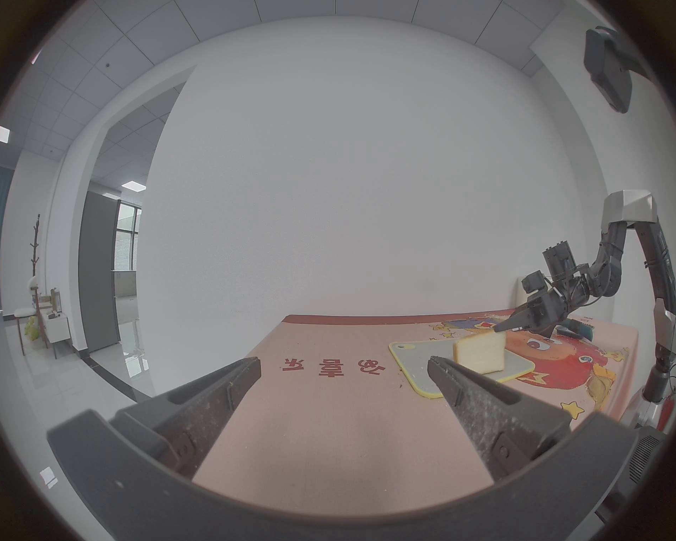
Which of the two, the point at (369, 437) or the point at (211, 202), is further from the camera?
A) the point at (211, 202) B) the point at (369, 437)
A) the point at (211, 202)
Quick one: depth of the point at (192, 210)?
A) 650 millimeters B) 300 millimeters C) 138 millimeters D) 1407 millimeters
A) 650 millimeters
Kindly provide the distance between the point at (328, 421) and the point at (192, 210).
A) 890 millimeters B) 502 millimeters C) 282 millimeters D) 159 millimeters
A) 890 millimeters
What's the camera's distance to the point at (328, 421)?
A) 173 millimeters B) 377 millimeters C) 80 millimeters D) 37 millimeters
A) 173 millimeters
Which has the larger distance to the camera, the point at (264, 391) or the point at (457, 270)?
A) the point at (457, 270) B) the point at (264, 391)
A) the point at (457, 270)
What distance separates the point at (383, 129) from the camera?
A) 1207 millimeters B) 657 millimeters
B) 657 millimeters
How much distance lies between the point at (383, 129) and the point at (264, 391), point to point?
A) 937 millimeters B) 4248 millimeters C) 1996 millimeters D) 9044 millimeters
A) 937 millimeters
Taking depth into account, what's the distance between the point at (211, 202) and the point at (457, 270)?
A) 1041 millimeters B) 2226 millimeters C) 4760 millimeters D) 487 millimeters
A) 1041 millimeters
